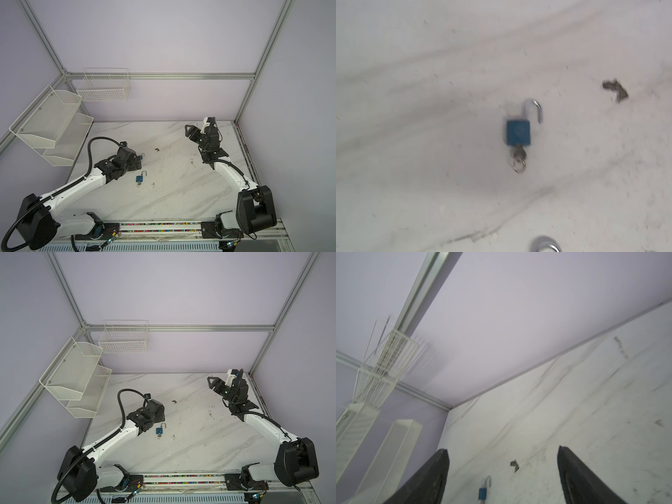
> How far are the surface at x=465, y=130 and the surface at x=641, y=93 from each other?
20.7 cm.
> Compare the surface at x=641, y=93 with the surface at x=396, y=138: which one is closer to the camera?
The surface at x=396, y=138.
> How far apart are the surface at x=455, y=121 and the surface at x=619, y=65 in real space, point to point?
20.2 cm.
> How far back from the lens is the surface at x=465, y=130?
24.8 cm.
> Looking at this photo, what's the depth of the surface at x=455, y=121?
25.0 cm.
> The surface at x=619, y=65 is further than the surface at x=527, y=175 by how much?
5.4 cm.
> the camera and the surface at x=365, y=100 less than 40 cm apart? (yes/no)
Yes.
